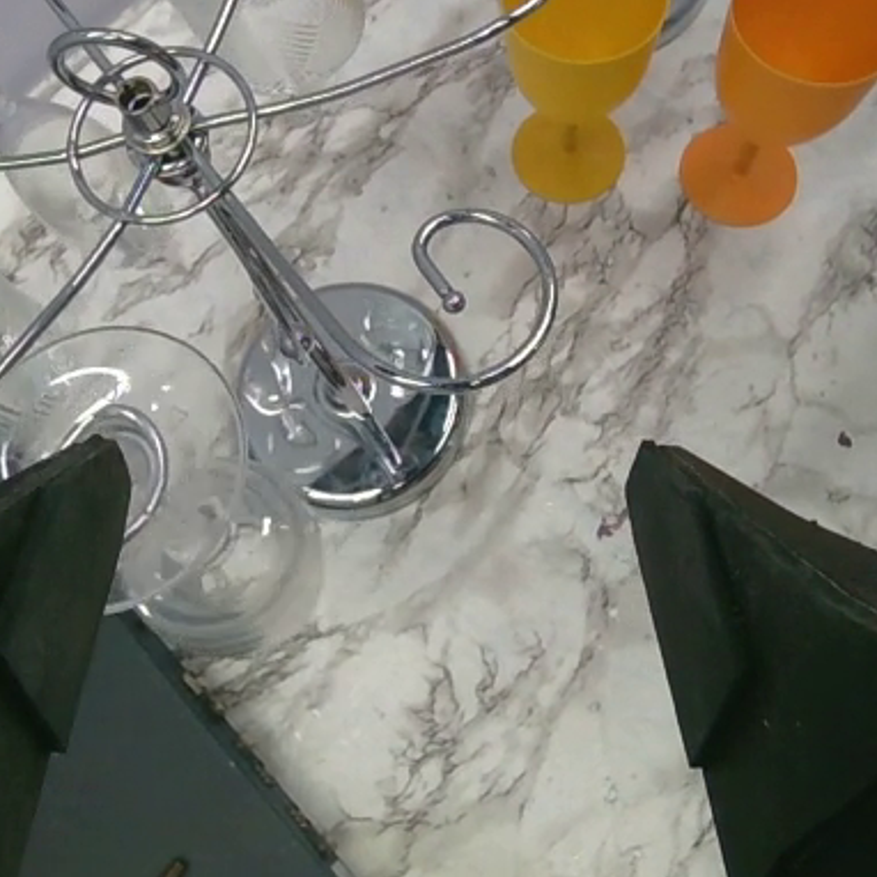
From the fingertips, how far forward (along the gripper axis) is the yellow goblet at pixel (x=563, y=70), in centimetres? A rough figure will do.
Approximately 31 centimetres.

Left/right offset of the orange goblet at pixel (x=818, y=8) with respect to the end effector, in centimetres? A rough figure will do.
Roughly 22 centimetres to the right for the orange goblet at pixel (x=818, y=8).

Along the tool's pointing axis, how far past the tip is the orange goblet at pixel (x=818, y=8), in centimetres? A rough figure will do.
Approx. 35 centimetres.

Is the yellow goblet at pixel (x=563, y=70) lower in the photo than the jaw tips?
No.

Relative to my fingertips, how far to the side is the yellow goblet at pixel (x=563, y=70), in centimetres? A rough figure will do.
8 centimetres to the right or so.

